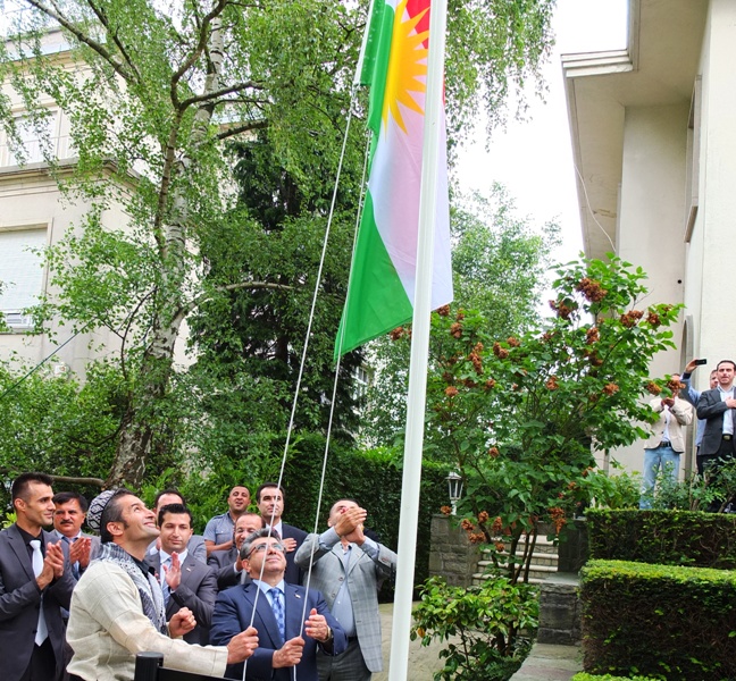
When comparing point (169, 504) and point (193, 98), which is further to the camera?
point (193, 98)

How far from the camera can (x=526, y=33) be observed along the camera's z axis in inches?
529

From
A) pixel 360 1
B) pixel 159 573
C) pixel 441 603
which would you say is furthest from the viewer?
pixel 360 1

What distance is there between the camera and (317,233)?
41.2 ft

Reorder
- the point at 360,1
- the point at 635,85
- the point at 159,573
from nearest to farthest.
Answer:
the point at 159,573
the point at 360,1
the point at 635,85

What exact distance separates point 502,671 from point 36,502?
428 centimetres

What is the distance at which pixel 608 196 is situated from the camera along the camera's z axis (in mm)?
20141

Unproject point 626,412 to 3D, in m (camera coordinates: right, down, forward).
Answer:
(2.59, 0.72, 8.89)

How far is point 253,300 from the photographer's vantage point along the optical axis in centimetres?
1780

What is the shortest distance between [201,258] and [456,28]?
4.67 m

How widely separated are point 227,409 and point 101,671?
25.2 ft

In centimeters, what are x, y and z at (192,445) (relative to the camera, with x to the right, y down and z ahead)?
(-220, 132, 1109)

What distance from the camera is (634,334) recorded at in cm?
845

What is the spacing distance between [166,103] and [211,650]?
9.18 meters

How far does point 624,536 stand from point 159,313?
21.3 ft

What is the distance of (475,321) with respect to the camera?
876 cm

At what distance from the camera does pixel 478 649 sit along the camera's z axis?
7.95 m

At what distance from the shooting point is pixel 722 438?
8586 mm

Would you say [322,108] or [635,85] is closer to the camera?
[322,108]

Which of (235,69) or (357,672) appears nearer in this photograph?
(357,672)

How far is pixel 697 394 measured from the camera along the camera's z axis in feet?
29.5

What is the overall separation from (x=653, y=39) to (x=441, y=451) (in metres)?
7.52

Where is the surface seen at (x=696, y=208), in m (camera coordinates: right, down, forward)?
(4.23, -1.70, 11.40)
